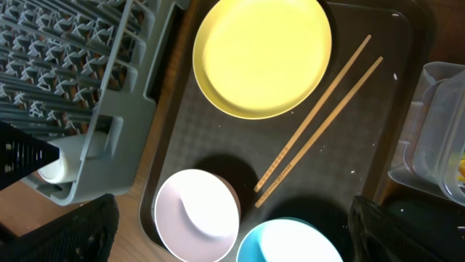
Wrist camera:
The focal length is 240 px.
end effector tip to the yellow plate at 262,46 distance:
280 millimetres
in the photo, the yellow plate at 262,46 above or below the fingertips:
above
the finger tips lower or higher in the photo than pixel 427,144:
lower
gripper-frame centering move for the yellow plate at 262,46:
43 millimetres right / 41 millimetres up
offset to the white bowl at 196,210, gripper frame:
51 millimetres left / 180 millimetres down / 194 millimetres forward
